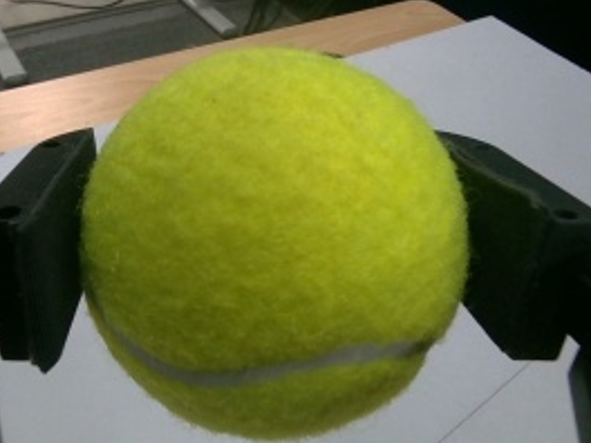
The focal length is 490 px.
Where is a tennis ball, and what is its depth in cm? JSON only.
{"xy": [276, 253], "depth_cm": 7.0}
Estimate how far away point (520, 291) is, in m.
0.082
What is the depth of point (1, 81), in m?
1.512
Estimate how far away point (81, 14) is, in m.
1.875
